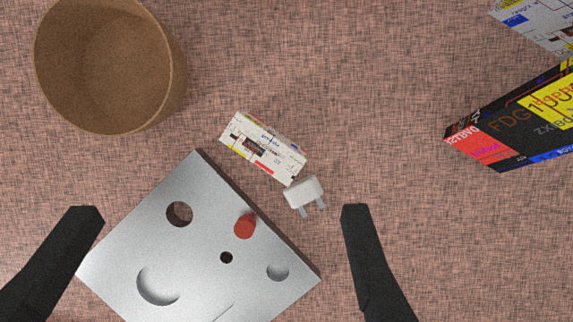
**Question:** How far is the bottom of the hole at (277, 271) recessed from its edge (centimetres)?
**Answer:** 0.9cm

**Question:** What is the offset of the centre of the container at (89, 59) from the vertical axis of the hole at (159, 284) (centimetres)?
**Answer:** 23.9cm

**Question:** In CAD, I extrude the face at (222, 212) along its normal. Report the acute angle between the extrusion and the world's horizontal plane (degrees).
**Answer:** 90°

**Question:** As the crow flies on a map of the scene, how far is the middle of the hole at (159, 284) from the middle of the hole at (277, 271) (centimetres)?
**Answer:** 13.9cm

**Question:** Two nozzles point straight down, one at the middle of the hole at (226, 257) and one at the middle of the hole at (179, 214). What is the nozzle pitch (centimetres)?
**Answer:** 7.1cm

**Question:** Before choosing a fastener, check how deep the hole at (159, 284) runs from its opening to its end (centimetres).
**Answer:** 0.7cm

